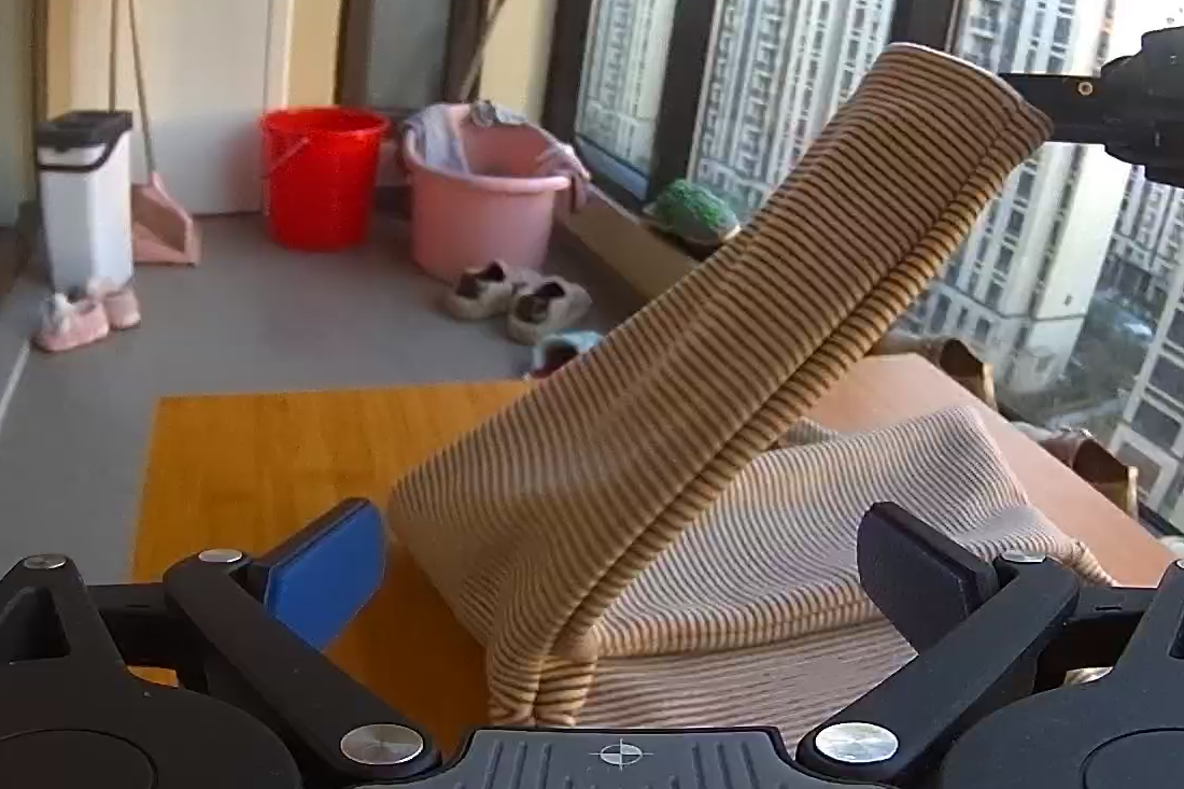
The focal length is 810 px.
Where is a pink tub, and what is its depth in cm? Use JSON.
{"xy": [485, 214], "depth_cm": 180.1}
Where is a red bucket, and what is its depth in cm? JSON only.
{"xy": [319, 156], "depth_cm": 184.5}
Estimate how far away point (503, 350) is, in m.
1.621
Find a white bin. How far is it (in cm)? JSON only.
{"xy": [85, 146], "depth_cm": 138.1}
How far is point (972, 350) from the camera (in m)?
1.196
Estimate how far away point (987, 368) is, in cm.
107.3
